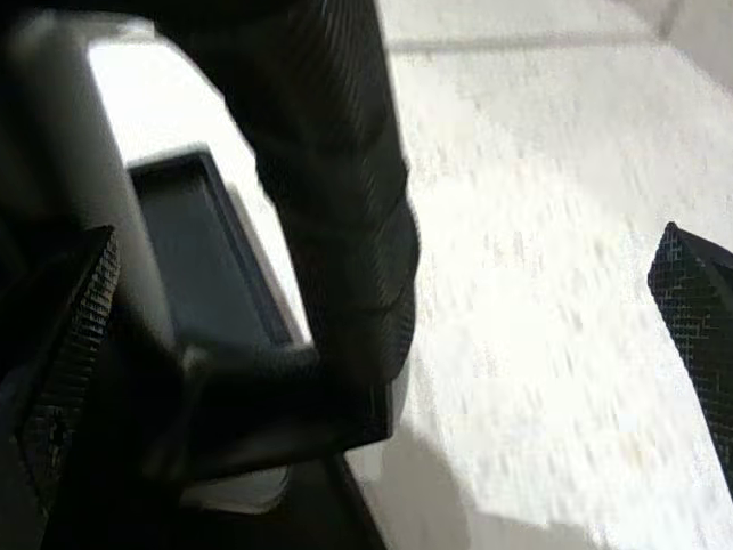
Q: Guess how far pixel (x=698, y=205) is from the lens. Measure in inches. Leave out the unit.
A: 12.7
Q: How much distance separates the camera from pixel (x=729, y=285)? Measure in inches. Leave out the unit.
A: 4.2
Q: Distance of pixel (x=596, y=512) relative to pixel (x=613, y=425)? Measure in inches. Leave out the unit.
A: 1.3
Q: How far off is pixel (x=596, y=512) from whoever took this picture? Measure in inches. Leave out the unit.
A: 8.9
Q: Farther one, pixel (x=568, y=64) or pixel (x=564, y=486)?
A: pixel (x=568, y=64)
